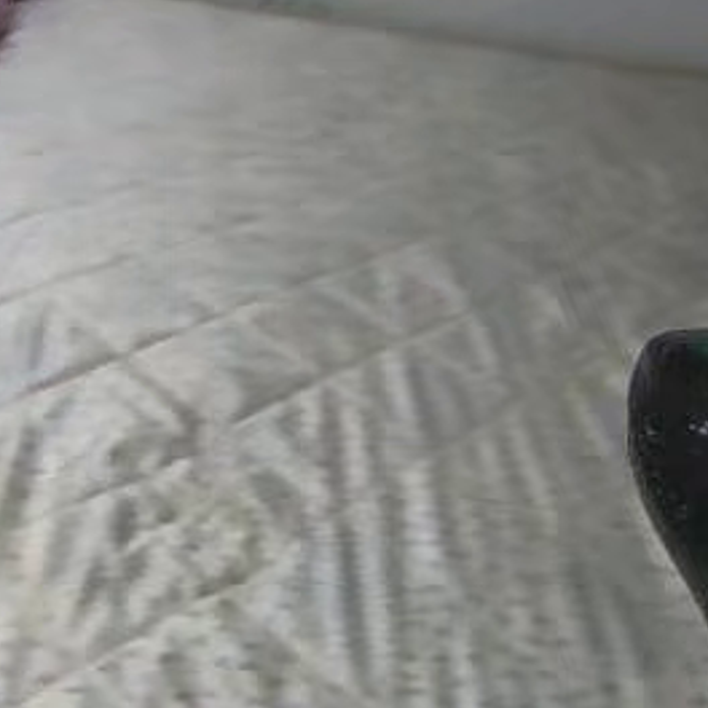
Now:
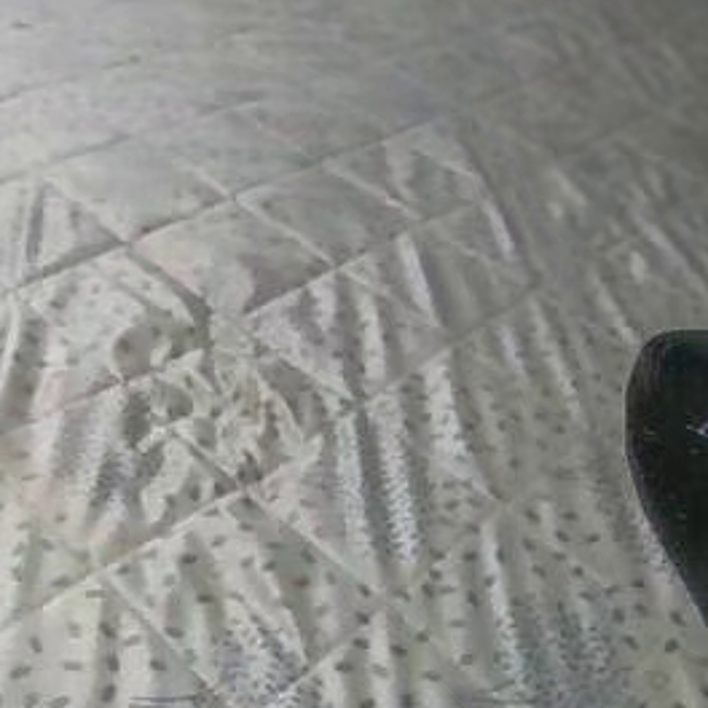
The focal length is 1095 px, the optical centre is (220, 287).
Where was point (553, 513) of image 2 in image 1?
[526, 617]
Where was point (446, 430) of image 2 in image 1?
[422, 537]
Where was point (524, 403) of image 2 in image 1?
[501, 511]
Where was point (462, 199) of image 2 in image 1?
[448, 315]
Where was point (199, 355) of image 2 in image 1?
[187, 463]
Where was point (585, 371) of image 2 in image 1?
[562, 481]
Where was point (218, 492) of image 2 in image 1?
[200, 594]
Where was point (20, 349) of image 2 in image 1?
[17, 457]
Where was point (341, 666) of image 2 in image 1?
out of view
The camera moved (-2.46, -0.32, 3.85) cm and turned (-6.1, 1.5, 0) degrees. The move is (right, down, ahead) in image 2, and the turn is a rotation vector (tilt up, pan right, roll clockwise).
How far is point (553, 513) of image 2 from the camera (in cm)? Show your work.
Match in image 1: (526, 617)
Lens distortion: small
Corrected for the turn = (526, 617) rotated by (6.1, -1.5, 0) degrees = (488, 492)
Shift in x = 488 - 553 = -65 px
Pixels from centre = 488 - 220 = 268 px
Depth = (focal length * move right - pixels from centre * move ahead) / shift = (1095 * (-2.46) - 268 * 3.85) / (-65) = (-2693.7 - 1031.8) / (-65) = -3725.5 / (-65) = 57.3 cm
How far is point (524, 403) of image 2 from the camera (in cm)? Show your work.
Match in image 1: (501, 511)
Lens distortion: small
Corrected for the turn = (501, 511) rotated by (6.1, -1.5, 0) degrees = (466, 391)
Shift in x = 466 - 524 = -58 px
Pixels from centre = 466 - 220 = 246 px
Depth = (focal length * move right - pixels from centre * move ahead) / shift = (1095 * (-2.46) - 246 * 3.85) / (-58) = (-2693.7 - 947.1) / (-58) = -3640.8 / (-58) = 62.8 cm
